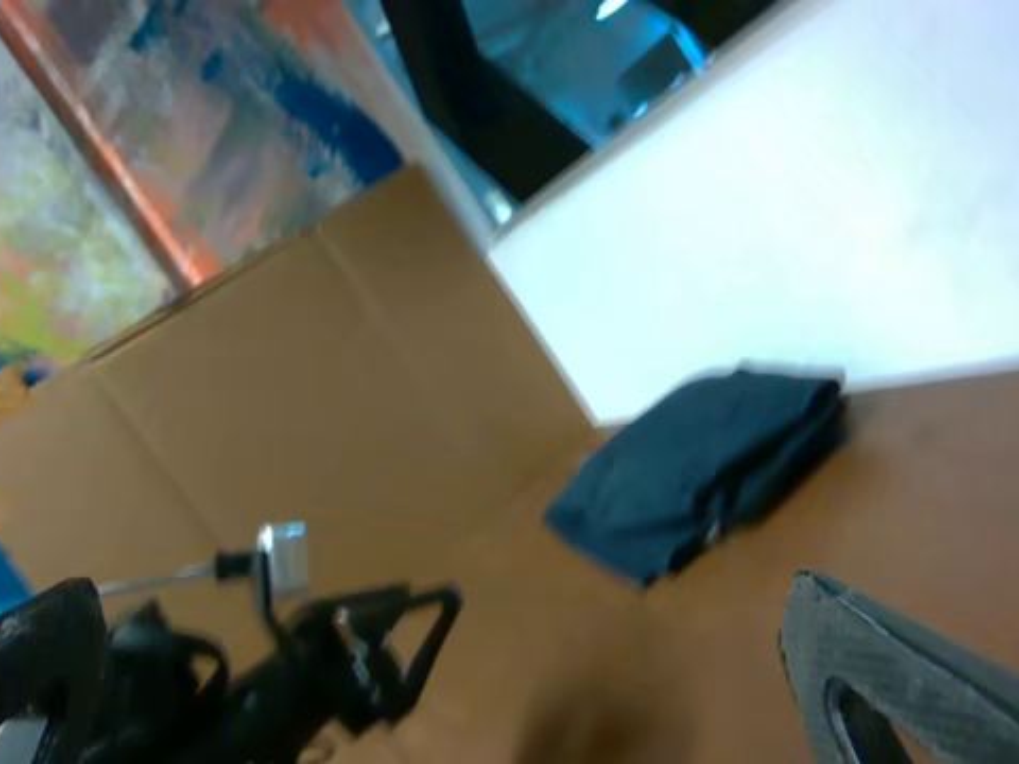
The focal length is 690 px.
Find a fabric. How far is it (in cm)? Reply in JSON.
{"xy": [701, 465], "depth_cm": 67.5}
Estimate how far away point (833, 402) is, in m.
0.66
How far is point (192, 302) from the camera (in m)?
1.04
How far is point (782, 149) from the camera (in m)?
0.65
